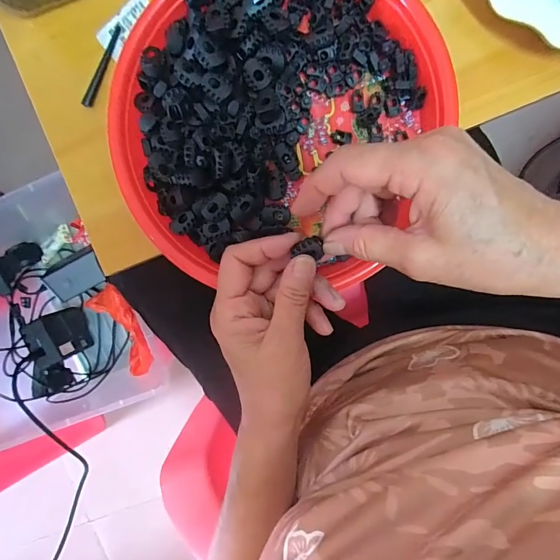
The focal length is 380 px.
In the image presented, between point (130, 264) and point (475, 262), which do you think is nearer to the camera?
point (475, 262)

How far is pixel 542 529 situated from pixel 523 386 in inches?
3.87

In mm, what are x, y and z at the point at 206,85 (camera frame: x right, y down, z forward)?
(-49, -131, 256)

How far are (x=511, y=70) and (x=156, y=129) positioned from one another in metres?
0.266

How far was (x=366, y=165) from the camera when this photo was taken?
183 mm

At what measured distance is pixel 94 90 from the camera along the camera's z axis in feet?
0.985

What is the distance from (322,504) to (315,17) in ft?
1.050

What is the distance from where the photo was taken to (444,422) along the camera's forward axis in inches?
9.48

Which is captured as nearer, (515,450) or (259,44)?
(515,450)

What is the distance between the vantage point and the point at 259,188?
282 mm

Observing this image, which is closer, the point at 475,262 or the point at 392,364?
the point at 475,262

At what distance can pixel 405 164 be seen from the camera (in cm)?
17.1

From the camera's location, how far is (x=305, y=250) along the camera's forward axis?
0.236 meters

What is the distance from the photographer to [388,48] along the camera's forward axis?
0.268 m

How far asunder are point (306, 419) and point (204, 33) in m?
0.308

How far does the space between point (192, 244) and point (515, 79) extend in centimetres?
27.4

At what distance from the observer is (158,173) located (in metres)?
0.281

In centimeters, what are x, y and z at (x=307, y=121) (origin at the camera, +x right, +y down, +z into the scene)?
(2.0, -11.9, 28.7)

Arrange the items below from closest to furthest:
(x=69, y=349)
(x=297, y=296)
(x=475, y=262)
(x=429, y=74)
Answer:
(x=475, y=262) → (x=297, y=296) → (x=429, y=74) → (x=69, y=349)

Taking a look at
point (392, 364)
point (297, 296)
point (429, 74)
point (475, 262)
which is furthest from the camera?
point (392, 364)

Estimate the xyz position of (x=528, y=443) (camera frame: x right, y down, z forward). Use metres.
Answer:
(0.126, 0.083, 0.194)

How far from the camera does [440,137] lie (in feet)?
0.550

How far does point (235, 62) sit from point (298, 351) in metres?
0.199
